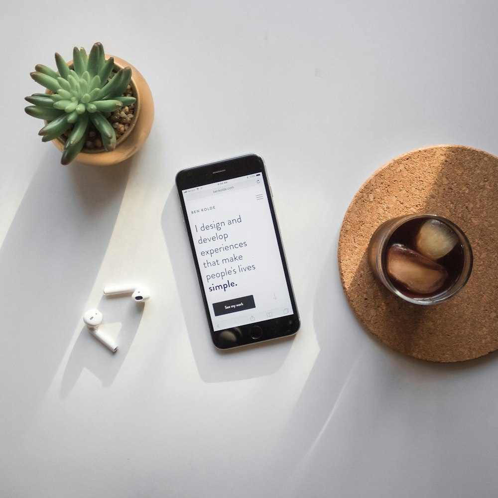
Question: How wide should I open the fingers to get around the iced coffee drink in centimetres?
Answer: 8

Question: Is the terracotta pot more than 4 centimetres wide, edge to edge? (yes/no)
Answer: Yes

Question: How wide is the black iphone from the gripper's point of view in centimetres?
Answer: 8

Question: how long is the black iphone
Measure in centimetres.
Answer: 16

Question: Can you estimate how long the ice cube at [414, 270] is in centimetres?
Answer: 5

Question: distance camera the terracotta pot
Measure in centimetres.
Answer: 51

